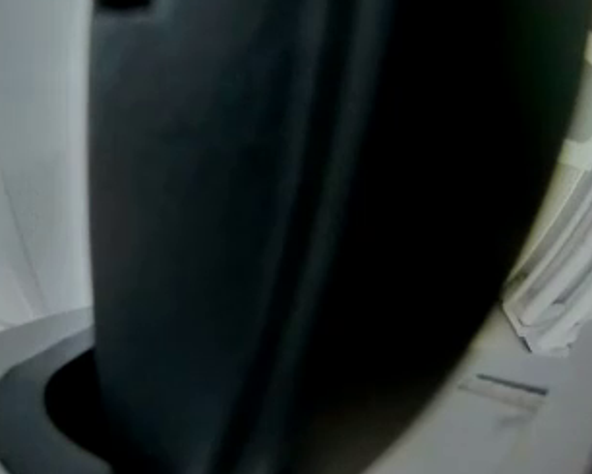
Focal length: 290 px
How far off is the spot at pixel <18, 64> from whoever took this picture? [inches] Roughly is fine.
3 inches
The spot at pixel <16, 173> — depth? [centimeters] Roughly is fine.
9 centimeters
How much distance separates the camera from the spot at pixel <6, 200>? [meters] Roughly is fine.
0.09 meters
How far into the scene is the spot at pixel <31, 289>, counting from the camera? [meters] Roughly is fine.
0.14 meters
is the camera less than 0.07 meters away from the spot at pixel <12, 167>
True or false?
false
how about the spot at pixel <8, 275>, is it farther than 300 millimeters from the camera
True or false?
false
